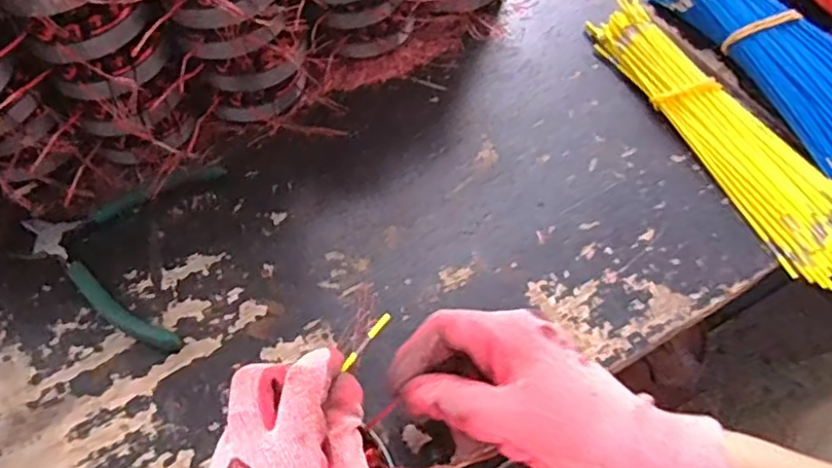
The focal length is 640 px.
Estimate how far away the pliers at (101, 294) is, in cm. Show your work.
Opposite edges: (32, 255), (225, 170)
True span across the view ≈ 14.5 cm
Apparent span = √((225 - 32)² + (255 - 170)²) = 211 px
Depth = focal length · true span / apparent span = 640 · 14.5 / 211 = 44.0 cm
